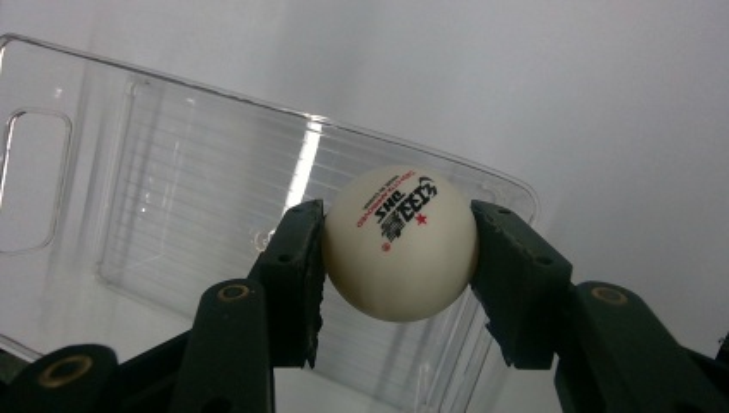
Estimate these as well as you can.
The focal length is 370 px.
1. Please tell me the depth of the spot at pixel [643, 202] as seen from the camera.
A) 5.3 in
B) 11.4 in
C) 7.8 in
C)
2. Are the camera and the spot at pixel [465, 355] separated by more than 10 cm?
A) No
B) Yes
B)
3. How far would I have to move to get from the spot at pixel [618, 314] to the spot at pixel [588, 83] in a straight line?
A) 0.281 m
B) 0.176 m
B)
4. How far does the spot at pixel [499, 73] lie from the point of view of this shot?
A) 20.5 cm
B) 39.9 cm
A)
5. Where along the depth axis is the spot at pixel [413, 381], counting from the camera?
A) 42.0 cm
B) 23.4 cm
B)
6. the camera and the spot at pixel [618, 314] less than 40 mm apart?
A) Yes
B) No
B)
